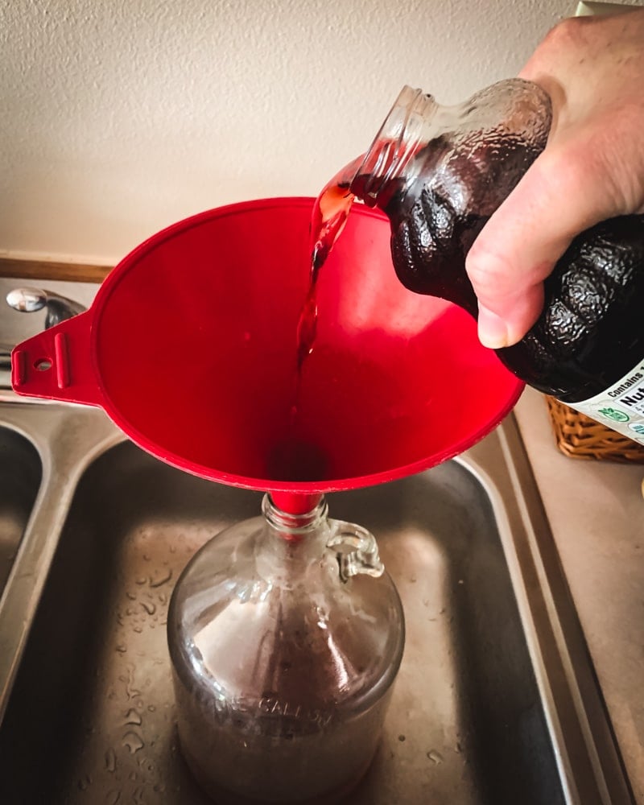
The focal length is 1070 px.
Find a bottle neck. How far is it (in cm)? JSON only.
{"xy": [394, 147], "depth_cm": 47.5}
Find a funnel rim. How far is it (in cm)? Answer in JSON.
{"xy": [231, 476], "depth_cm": 41.4}
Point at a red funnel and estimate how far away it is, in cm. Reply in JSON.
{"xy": [242, 356], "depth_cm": 56.8}
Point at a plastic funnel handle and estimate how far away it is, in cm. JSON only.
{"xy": [58, 364], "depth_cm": 47.1}
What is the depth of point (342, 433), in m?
0.58
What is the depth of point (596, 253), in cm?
42.6
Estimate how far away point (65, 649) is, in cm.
65.3
